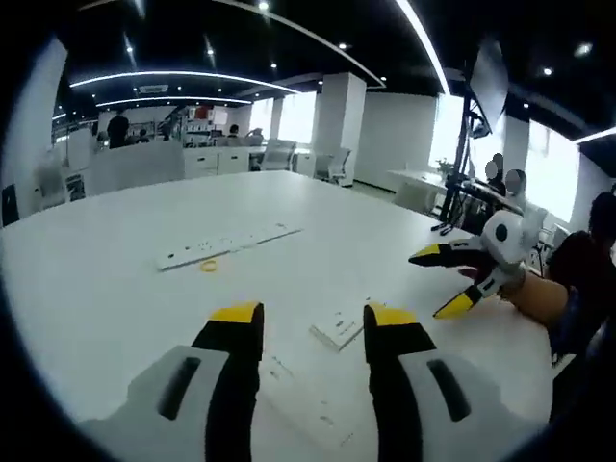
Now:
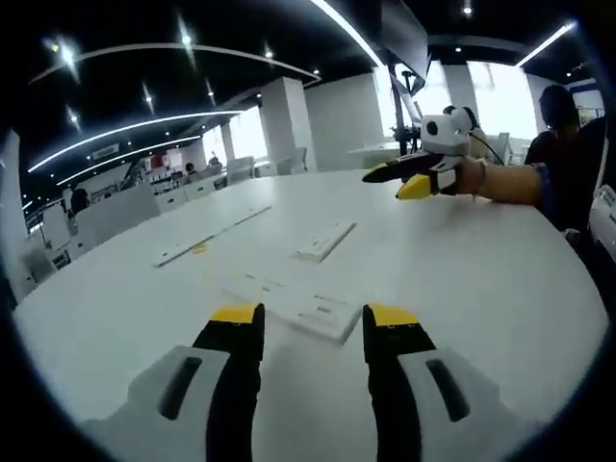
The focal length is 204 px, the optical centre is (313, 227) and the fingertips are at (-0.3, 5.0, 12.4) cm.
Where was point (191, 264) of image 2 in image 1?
[197, 279]
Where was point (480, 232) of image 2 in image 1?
[492, 341]
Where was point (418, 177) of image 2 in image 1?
[463, 298]
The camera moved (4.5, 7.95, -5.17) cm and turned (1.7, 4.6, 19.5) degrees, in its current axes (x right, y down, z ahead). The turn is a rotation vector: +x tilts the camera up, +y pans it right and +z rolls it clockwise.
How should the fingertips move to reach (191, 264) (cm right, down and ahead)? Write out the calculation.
In image 1: (197, 279)
Lens distortion: too large to triangulate
Depth ≈ 27.0 cm
Right of the camera ≈ -18.9 cm
Down from the camera ≈ 5.7 cm
From the fingertips = (right, down, depth) − fingertips = (-18.9, 5.7, 27.0) − (-0.3, 5.0, 12.4) = (-18.6, 0.7, 14.6) cm
If I closed now, would that point be between the fingertips? no
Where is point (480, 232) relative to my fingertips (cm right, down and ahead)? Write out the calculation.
In image 1: (492, 341)
Lens distortion: too large to triangulate
Depth ≈ 20.2 cm
Right of the camera ≈ 22.0 cm
Down from the camera ≈ 0.7 cm
From the fingertips = (right, down, depth) − fingertips = (22.0, 0.7, 20.2) − (-0.3, 5.0, 12.4) = (22.3, -4.3, 7.8) cm
If I closed now, would that point be between the fingertips? no
